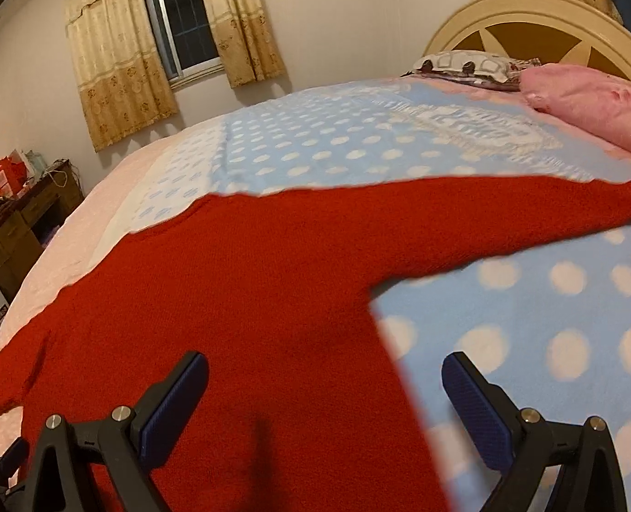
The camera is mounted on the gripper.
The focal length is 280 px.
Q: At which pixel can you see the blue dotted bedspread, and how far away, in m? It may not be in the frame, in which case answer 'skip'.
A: (551, 324), 0.121 meters
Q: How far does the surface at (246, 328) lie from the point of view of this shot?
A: 0.175 meters
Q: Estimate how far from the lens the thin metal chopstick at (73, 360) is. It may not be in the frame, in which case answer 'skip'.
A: skip
